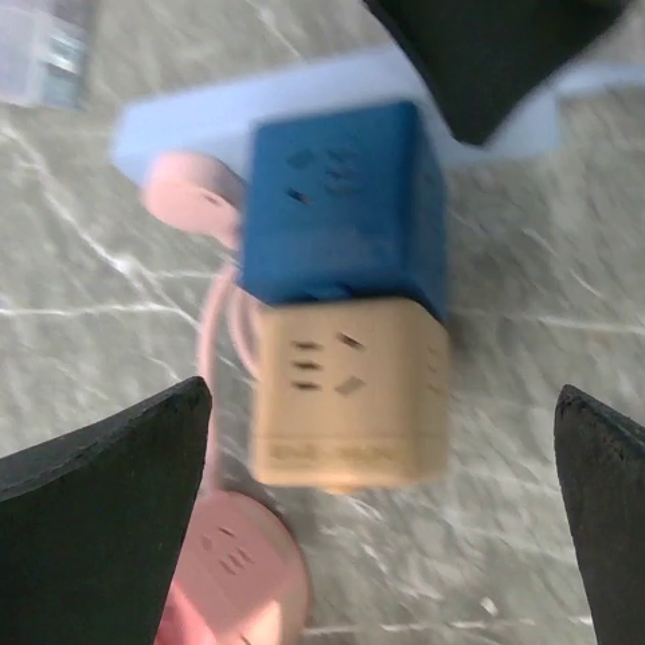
Looking from the bottom of the picture upward, is the tan cube near (354,389) seen later than the pink round socket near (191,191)?
=> no
Picture this frame reflected across its vertical center line. On which side of the pink round socket, right or left, does the tan cube near (354,389) land?
=> left
If you stood facing the lens, would the tan cube near (354,389) be on your right compared to the pink round socket?
=> no
With y measured upward from the image's bottom edge, which of the pink round socket or the tan cube near (354,389) comes first when sorting by y ascending?
=> the tan cube
